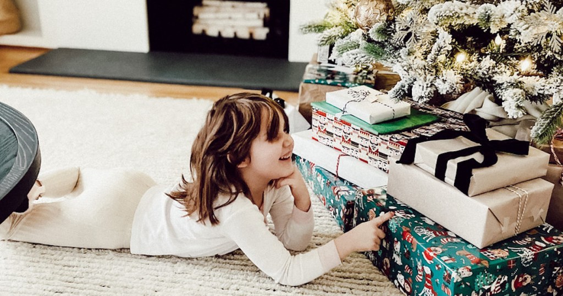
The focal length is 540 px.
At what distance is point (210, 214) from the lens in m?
1.14

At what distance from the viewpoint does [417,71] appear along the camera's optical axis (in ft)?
4.07

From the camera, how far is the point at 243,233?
1.13m

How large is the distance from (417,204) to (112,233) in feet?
2.37

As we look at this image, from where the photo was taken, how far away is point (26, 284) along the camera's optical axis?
123 centimetres

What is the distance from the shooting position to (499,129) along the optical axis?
1433mm

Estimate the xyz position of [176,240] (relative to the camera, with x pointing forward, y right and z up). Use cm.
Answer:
(127, -25, -22)

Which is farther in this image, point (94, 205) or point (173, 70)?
point (173, 70)

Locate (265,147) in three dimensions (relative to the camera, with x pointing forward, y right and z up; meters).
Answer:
(1.13, -0.03, 0.00)

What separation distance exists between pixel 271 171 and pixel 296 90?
60.3 inches

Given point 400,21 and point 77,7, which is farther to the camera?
point 77,7

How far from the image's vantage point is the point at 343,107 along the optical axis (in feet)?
4.95

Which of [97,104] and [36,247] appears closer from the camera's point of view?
[36,247]

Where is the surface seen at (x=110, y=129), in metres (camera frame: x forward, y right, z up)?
(2.12, -0.67, 0.07)

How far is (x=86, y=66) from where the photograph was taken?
295cm

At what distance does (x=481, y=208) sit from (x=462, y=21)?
0.43 meters

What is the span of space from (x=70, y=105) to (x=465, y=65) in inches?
69.1

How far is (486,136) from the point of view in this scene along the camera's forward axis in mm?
1154

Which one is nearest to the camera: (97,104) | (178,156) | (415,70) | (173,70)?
(415,70)

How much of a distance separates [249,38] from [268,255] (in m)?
2.24

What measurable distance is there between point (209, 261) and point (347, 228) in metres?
0.36

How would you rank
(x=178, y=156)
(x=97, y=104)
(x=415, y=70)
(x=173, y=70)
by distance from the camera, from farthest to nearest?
(x=173, y=70), (x=97, y=104), (x=178, y=156), (x=415, y=70)

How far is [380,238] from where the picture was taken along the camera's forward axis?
1.19 metres
